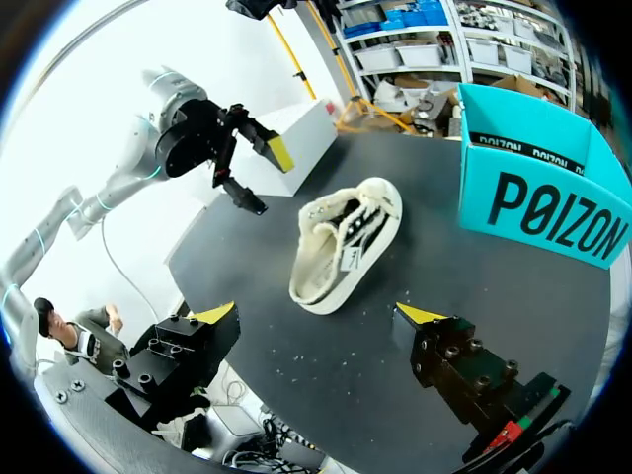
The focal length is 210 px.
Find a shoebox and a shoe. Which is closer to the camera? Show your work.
Shoebox: pixel (306, 127), depth ≈ 50.8 cm
Shoe: pixel (348, 227), depth ≈ 26.9 cm
Comparison: 26.9 < 50.8
Closer to the camera: shoe
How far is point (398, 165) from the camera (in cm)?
43.3
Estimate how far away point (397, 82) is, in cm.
175.5
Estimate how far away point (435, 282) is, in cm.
25.8
